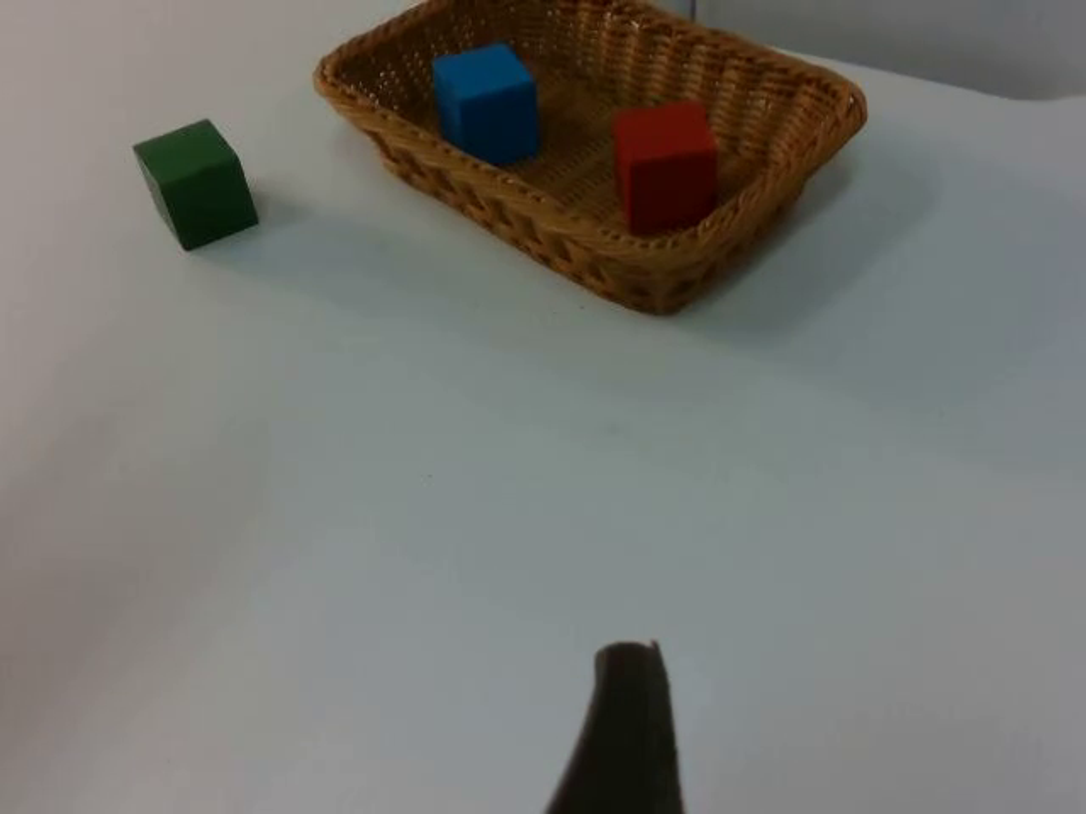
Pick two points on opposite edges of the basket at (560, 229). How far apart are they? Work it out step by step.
Actual span ≈ 29.1 cm
Opposite edges: (345, 43), (786, 210)
Apparent span = √((786 - 345)² + (210 - 43)²) = 472 px
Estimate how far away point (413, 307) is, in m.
0.581
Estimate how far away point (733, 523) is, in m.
0.470
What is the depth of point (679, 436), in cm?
50.6
